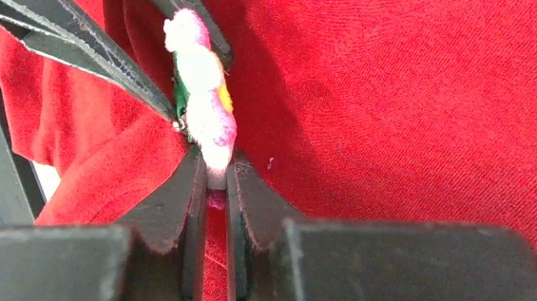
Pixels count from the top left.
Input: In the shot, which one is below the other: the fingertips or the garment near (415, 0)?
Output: the fingertips
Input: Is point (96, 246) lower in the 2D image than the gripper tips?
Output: yes
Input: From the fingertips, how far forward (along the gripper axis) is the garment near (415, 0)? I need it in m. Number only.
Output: 0.017
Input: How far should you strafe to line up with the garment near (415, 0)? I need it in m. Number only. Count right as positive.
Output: 0.058
